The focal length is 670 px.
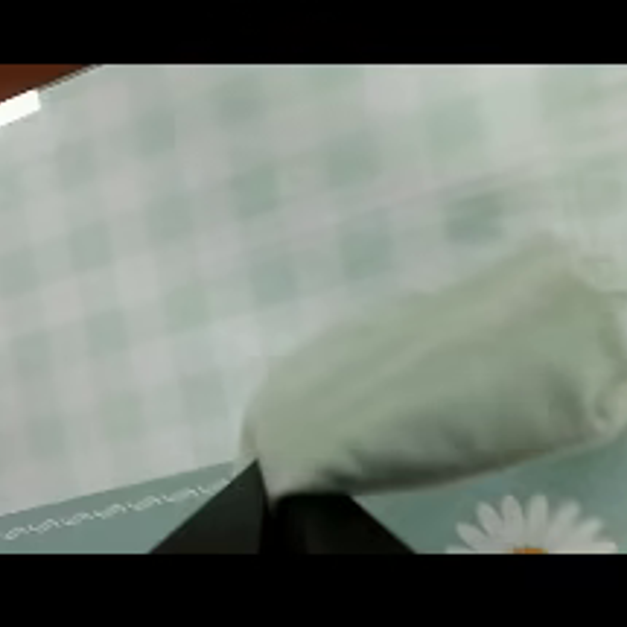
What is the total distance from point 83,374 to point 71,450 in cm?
7.1

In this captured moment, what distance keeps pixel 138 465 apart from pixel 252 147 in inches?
11.48

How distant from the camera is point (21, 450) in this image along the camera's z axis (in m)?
0.61

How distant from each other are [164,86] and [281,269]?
0.19 metres

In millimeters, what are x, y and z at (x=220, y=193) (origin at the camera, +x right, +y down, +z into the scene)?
(-79, -101, 568)

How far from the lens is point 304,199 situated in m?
0.55

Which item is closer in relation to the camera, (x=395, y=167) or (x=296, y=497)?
(x=296, y=497)

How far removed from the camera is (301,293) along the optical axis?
1.800 feet

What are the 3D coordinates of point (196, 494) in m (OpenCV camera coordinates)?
(-0.100, 0.155, 0.560)

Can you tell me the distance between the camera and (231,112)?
56.7 centimetres

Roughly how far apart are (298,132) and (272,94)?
1.57 inches

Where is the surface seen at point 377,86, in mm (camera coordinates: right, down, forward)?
(49, -177, 536)

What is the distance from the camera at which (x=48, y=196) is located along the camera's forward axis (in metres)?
0.61

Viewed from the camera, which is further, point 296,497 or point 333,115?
point 333,115

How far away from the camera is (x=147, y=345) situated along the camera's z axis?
581mm

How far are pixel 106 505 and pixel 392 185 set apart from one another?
370 mm

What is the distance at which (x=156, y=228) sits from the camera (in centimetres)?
58.3

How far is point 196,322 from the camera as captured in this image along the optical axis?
57.0cm

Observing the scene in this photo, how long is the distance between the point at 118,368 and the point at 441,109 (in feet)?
1.13

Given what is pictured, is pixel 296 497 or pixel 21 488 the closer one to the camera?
pixel 296 497

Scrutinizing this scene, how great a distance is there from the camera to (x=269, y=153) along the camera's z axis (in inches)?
21.97
